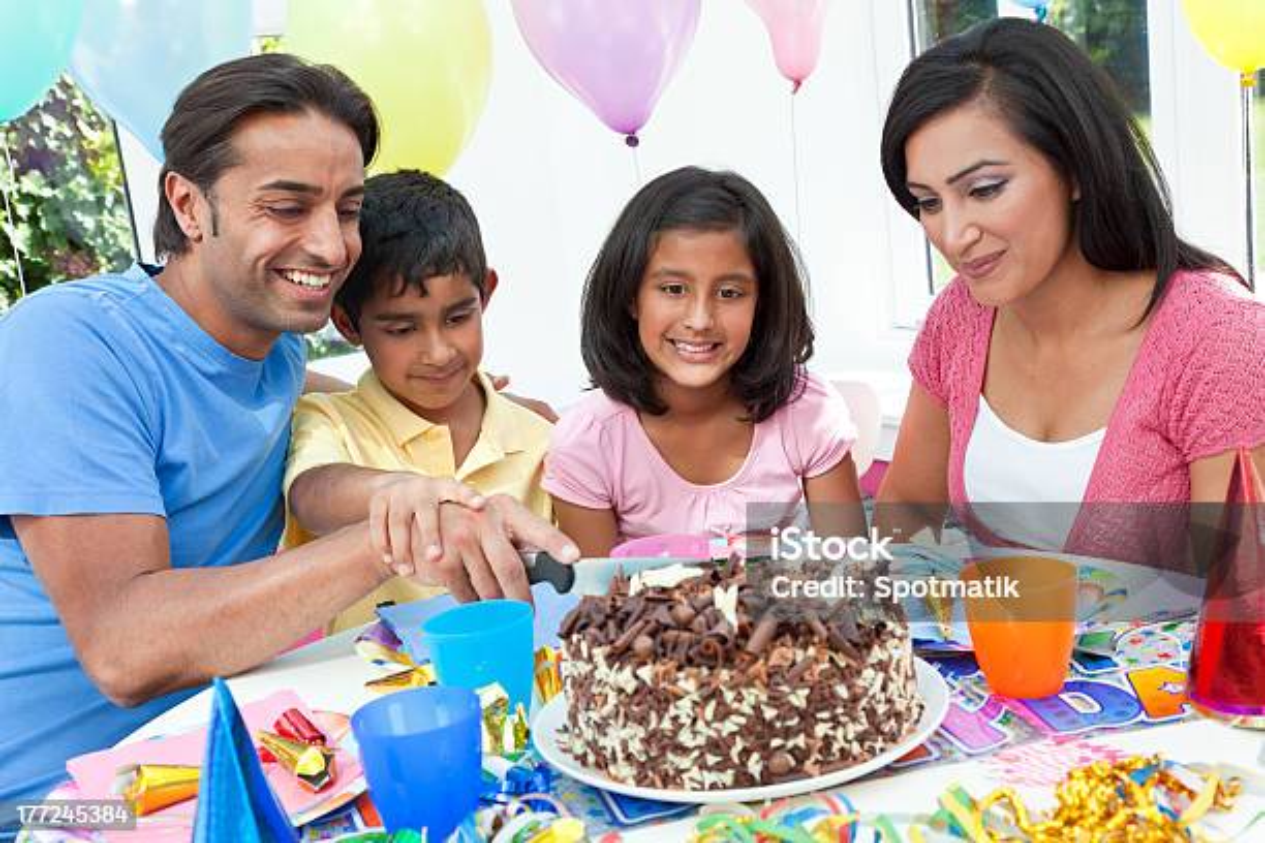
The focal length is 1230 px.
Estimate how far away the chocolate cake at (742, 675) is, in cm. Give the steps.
Edges: (564, 681), (916, 668)
Real span ≈ 25.6 cm
Apparent span = sqrt((916 - 564)^2 + (681 - 668)^2) = 352 px
Depth = focal length * real span / apparent span = 1230 * 25.6 / 352 = 89.5 cm
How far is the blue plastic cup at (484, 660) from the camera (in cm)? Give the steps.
Edges: (422, 641), (534, 641)
Real span ≈ 9.7 cm
Apparent span = 534 - 422 = 112 px
Depth = focal length * real span / apparent span = 1230 * 9.7 / 112 = 106.5 cm
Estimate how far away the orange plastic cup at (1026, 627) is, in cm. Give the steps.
Edges: (1019, 555), (1019, 700)
Real span ≈ 11.8 cm
Apparent span = 700 - 555 = 145 px
Depth = focal length * real span / apparent span = 1230 * 11.8 / 145 = 100.1 cm
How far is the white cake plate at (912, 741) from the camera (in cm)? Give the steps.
Edges: (538, 754), (948, 712)
Real span ≈ 30.7 cm
Apparent span = sqrt((948 - 538)^2 + (754 - 712)^2) = 412 px
Depth = focal length * real span / apparent span = 1230 * 30.7 / 412 = 91.7 cm
